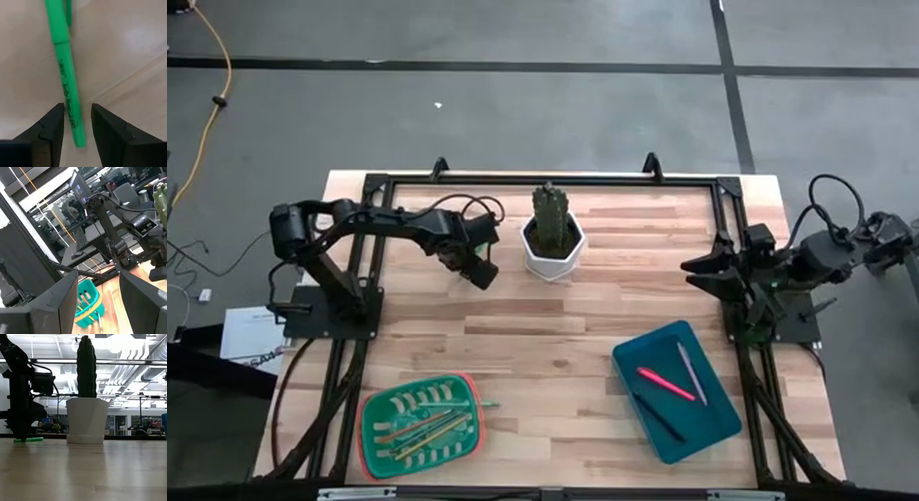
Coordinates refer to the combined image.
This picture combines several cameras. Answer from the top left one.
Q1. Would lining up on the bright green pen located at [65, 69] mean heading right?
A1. no

